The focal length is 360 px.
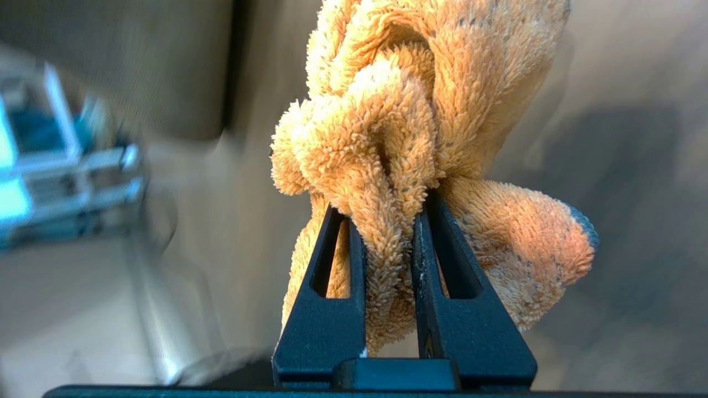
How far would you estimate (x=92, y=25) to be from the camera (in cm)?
35.0

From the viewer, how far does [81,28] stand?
0.350 meters

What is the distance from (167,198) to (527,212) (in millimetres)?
1089

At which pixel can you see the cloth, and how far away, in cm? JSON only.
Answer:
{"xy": [415, 99], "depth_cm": 8.8}

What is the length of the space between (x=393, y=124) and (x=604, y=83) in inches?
5.89

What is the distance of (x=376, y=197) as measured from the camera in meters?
0.092

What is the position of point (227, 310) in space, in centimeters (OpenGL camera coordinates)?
(-31.3, -26.8, -85.5)

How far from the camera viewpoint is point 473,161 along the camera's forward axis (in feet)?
0.354

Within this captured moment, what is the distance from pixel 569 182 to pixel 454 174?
0.128 meters

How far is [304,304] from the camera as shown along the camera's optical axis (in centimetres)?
7.8

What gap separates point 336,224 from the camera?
103mm

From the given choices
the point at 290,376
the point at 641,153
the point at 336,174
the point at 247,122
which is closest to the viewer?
the point at 290,376

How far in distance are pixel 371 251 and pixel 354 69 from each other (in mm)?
51

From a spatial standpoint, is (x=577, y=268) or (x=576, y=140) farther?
(x=576, y=140)

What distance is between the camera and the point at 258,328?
71.3 centimetres

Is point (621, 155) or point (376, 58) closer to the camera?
point (376, 58)

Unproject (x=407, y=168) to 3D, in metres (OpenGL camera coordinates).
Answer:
(0.014, 0.008, -0.094)

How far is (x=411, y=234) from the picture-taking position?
10.0cm
